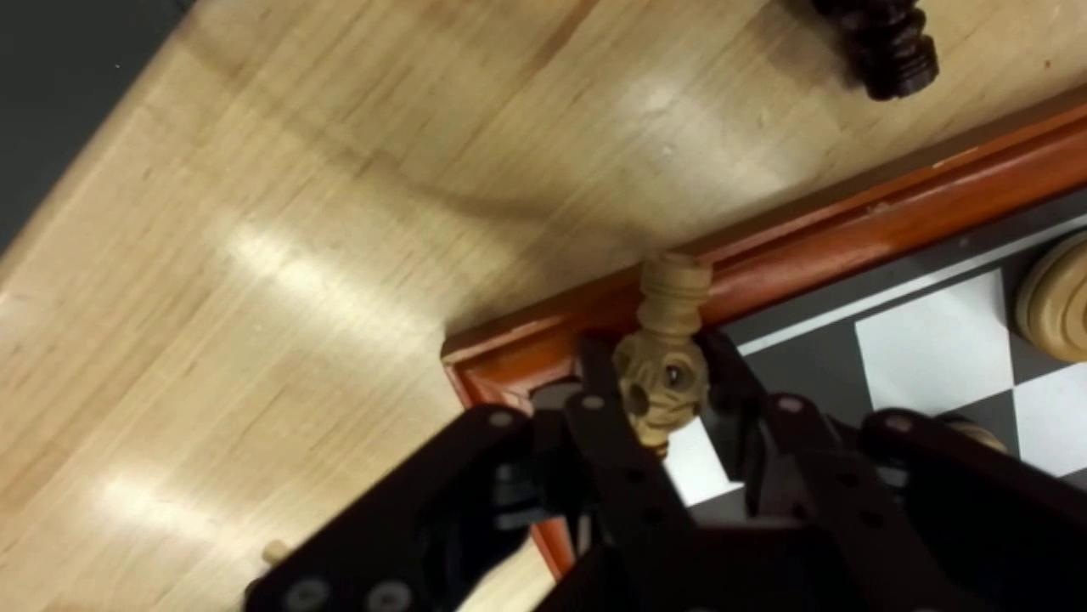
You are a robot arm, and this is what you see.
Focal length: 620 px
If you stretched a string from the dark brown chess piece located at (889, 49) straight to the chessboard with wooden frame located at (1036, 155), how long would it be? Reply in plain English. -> Approximately 0.049 meters.
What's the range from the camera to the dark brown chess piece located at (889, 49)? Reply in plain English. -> The camera is 0.144 meters from the dark brown chess piece located at (889, 49).
